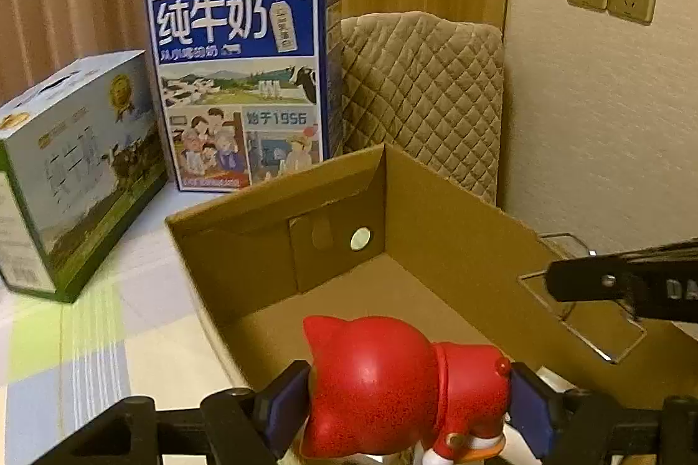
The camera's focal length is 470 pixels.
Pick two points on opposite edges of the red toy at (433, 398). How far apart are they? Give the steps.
Real size ≈ 5.9 cm
Endpoints: (311, 387), (507, 406)
Size in the image = √((507 - 311)² + (406 - 387)²) = 197 px
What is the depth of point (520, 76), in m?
0.85
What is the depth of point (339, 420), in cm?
12.6
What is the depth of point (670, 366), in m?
0.25
